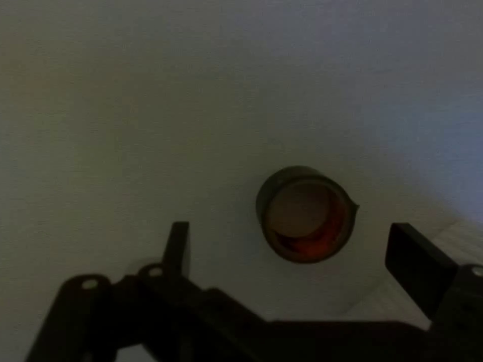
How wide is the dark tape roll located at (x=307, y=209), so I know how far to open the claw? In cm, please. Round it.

Around 5 centimeters.

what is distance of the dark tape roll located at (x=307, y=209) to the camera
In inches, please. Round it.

Around 8 inches.

